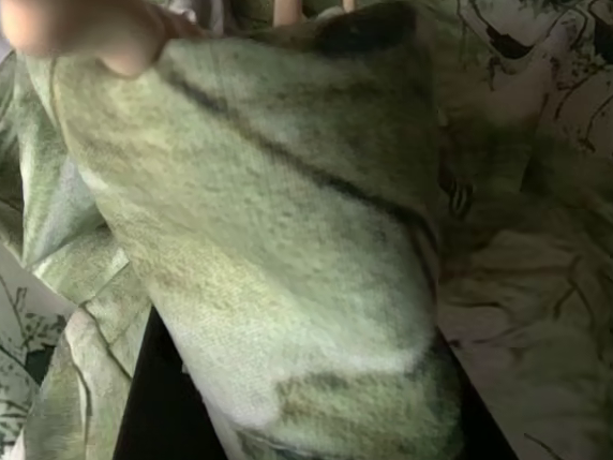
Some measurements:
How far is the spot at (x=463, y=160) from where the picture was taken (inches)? about 9.8in
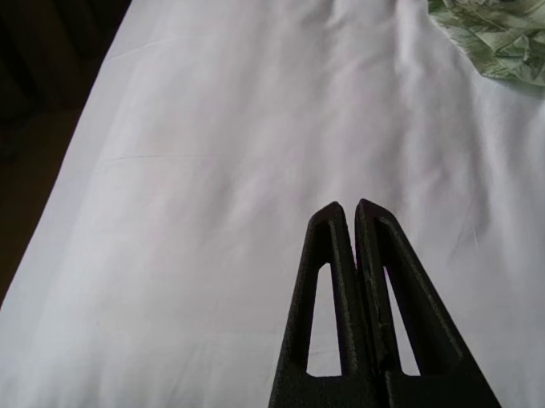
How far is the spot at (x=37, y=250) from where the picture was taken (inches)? about 13.7in
